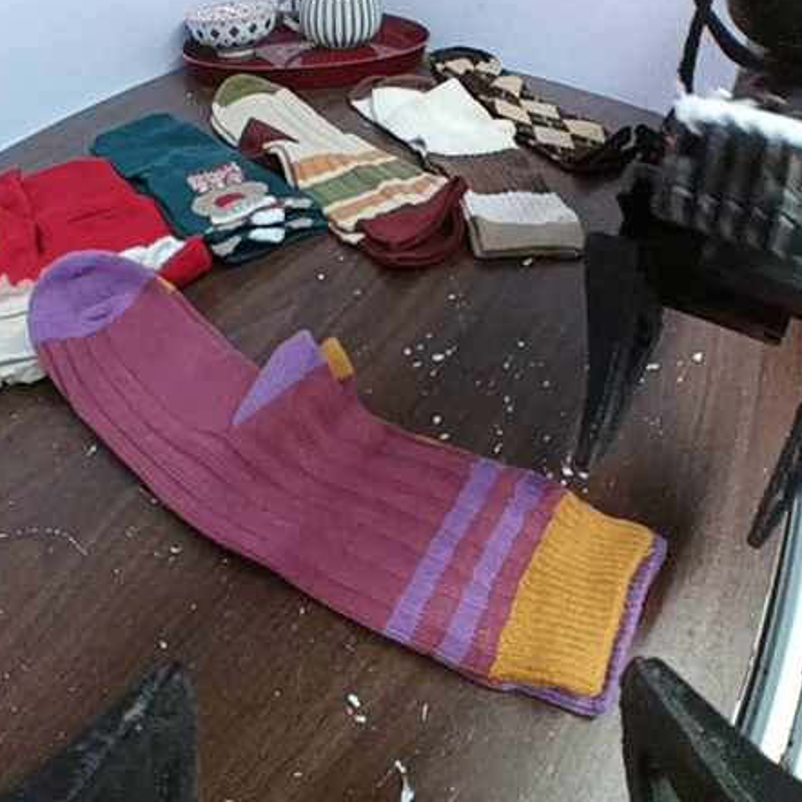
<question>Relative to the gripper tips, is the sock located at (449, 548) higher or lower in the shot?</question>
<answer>higher</answer>
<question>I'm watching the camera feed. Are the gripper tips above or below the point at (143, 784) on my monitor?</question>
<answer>above</answer>
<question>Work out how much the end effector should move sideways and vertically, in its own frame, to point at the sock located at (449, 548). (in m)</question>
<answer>0.014 metres to the right / 0.058 metres down</answer>
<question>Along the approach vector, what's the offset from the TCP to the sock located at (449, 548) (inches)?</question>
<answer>4.2 inches</answer>
